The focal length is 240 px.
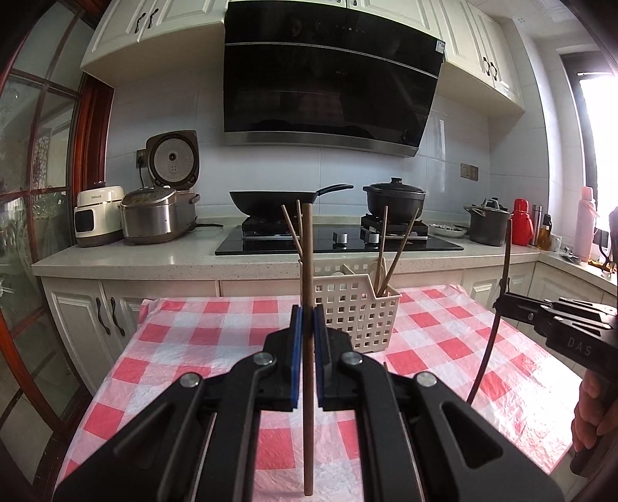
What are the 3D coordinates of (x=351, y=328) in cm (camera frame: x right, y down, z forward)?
(6.6, 11.4, 34.9)

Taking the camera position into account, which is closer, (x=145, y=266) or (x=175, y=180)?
(x=145, y=266)

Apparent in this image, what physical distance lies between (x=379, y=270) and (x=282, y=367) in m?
0.341

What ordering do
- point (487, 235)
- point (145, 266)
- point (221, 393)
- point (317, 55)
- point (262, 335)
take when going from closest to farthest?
point (221, 393) < point (262, 335) < point (145, 266) < point (317, 55) < point (487, 235)

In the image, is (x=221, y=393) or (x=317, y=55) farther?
(x=317, y=55)

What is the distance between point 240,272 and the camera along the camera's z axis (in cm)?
53.1

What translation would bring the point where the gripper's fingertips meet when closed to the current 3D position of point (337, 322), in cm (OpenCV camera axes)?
(4.2, 6.5, 20.7)

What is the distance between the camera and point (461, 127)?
1.128m

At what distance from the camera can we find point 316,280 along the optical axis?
0.310m

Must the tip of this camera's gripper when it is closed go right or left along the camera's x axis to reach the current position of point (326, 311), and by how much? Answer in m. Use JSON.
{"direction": "right", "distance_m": 0.027}

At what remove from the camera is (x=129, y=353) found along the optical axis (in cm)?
31.0

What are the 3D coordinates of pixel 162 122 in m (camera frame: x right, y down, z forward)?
(-0.721, -0.654, 0.886)

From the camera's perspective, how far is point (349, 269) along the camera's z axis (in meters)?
0.404

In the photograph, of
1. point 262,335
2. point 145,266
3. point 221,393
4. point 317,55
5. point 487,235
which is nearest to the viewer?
point 221,393

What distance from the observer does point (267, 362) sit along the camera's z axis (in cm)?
7.7

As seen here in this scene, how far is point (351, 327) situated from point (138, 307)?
57.5 cm

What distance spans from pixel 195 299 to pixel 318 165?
827mm

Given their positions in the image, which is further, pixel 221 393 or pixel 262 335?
pixel 262 335

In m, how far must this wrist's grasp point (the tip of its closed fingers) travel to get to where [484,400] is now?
0.328

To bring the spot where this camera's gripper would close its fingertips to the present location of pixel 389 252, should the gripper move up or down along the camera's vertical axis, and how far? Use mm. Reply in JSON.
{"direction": "up", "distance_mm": 40}

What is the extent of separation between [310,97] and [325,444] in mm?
1035

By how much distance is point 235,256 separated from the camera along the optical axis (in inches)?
22.73

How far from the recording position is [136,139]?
88.3 cm

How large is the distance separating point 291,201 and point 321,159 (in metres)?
0.473

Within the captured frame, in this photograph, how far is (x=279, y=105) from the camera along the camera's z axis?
81.9cm

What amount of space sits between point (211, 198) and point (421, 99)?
1.088 metres

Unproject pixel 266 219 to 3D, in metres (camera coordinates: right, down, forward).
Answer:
(-0.137, -0.112, 0.769)
